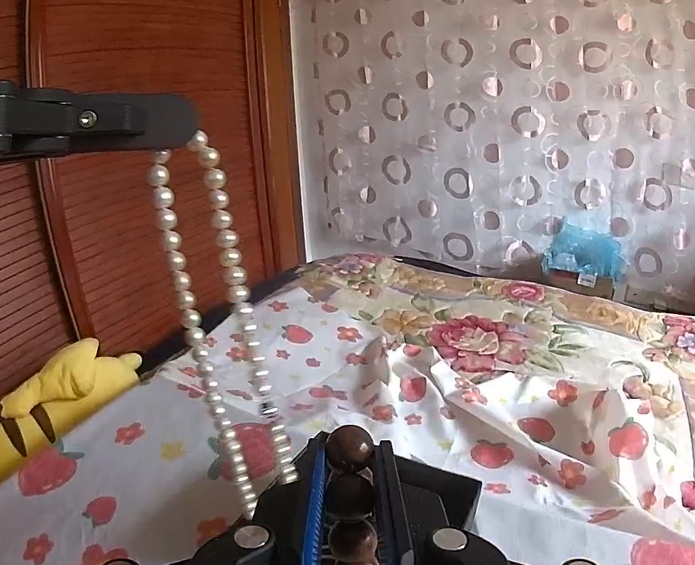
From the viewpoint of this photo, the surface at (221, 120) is 45.1 inches away.
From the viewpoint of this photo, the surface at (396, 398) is 32.5 inches away.
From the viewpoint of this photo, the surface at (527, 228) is 74.1 inches away.
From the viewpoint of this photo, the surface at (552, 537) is 9.9 inches away.
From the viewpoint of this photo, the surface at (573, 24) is 56.3 inches away.
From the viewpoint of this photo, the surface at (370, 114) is 80.7 inches away.
